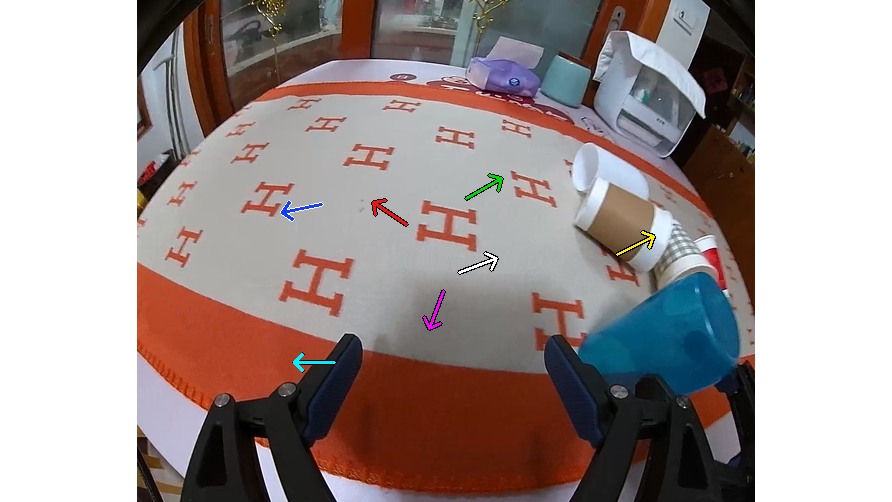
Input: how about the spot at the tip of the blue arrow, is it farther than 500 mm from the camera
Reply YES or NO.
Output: NO
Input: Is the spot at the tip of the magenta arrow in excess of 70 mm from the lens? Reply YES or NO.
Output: YES
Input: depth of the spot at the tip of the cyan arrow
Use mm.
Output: around 120 mm
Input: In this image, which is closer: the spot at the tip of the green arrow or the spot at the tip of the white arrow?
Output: the spot at the tip of the white arrow
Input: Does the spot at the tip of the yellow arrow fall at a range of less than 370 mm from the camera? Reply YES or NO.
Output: YES
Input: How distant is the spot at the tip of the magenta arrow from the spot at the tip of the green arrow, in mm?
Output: around 170 mm
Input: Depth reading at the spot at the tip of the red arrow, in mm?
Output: around 203 mm
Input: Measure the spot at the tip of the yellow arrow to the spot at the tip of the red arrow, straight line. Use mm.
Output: around 237 mm
